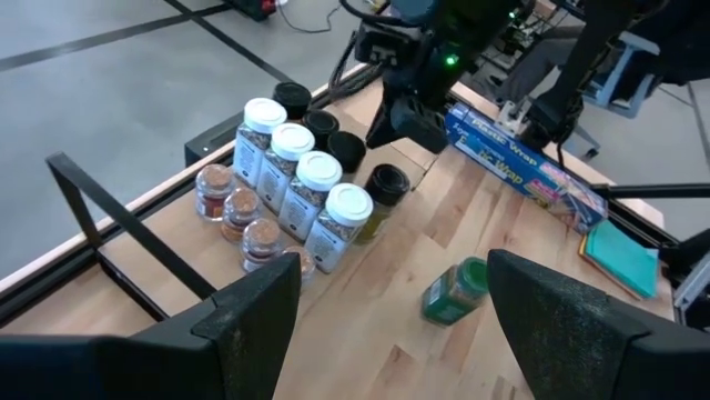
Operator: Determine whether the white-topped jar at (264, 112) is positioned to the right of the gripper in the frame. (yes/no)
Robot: No
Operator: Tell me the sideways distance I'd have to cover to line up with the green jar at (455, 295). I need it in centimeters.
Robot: Roughly 10.1 centimeters to the right for the green jar at (455, 295).
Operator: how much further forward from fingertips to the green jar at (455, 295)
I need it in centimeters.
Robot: Approximately 25.5 centimeters.
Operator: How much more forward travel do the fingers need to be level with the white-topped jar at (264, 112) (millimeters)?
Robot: Still 301 millimeters.
